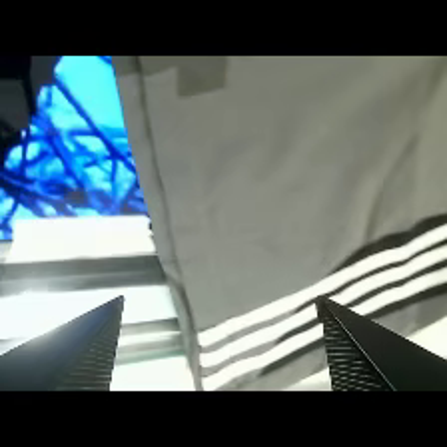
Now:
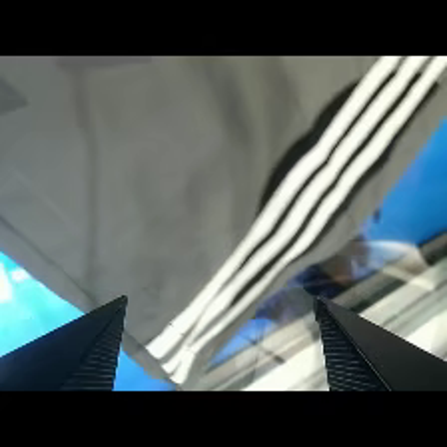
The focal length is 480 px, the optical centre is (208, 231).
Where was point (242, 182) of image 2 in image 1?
out of view
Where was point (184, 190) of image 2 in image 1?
out of view
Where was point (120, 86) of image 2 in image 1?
out of view
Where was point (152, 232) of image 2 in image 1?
out of view
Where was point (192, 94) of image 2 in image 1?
out of view
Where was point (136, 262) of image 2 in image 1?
out of view
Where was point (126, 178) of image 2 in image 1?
out of view
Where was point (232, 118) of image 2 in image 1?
out of view
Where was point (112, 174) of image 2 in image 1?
out of view
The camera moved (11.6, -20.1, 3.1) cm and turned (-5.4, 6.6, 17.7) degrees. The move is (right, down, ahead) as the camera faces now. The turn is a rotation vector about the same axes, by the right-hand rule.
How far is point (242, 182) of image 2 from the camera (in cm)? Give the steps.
In image 1: out of view, so can't triangulate
Depth by eye ≈ 30.9 cm
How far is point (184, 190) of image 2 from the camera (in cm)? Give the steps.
In image 1: out of view, so can't triangulate
Depth by eye ≈ 28.7 cm
